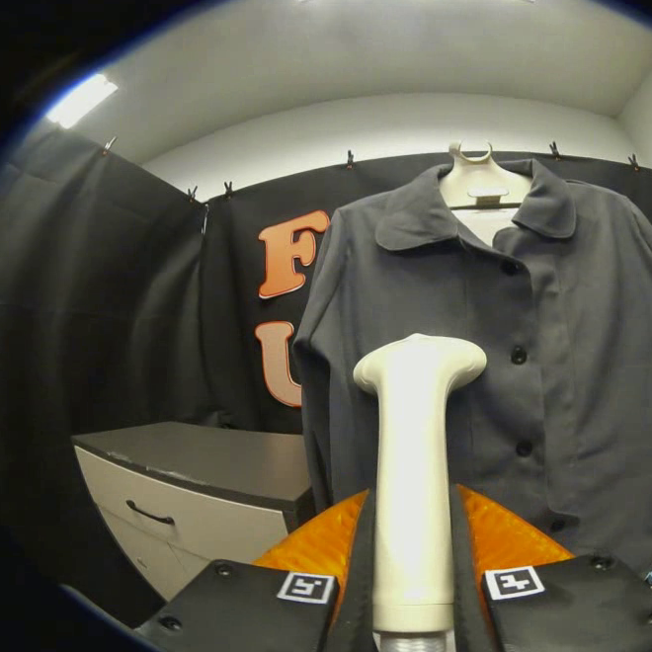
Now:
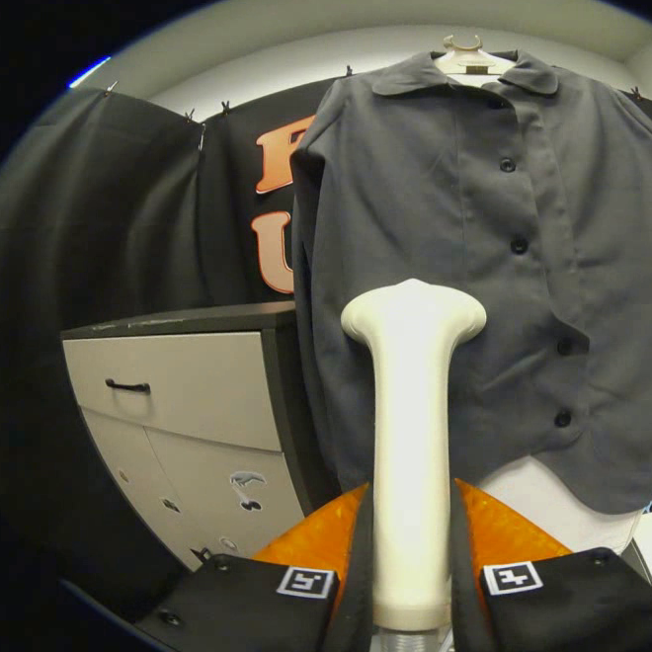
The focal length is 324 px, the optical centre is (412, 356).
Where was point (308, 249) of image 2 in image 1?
[320, 438]
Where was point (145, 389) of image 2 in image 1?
[170, 522]
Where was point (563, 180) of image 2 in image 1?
[575, 361]
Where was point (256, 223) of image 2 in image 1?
[259, 331]
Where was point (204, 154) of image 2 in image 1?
[207, 241]
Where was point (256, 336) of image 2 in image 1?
[277, 516]
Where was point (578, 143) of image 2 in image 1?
[593, 308]
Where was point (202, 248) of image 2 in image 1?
[206, 346]
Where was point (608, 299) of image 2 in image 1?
[606, 478]
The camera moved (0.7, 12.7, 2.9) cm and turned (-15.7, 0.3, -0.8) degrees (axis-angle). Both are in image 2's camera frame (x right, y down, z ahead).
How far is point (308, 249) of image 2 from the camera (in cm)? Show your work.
In image 1: (320, 438)
Lens distortion: too large to triangulate
Depth by eye ~ 29.2 cm
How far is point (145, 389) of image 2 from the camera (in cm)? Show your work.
In image 1: (170, 522)
Lens distortion: too large to triangulate
Depth by eye ~ 32.4 cm
